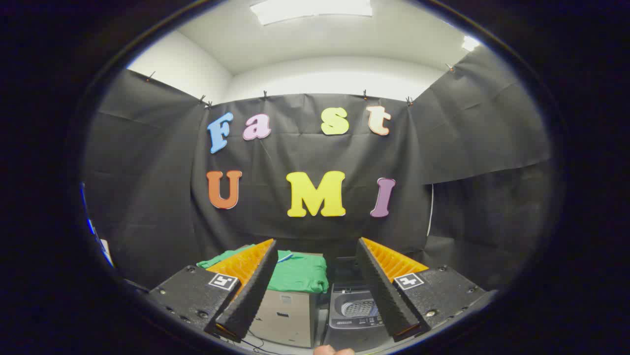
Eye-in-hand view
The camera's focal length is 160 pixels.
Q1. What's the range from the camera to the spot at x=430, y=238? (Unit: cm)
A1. 79.7 cm

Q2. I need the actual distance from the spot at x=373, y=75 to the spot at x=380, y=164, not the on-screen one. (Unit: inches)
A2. 44.5 in

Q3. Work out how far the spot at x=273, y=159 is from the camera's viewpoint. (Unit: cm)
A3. 98.4 cm

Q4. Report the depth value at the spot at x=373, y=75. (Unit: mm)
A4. 1183 mm

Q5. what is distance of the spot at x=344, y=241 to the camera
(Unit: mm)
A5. 936 mm

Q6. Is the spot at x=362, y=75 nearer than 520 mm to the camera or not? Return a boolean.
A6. False

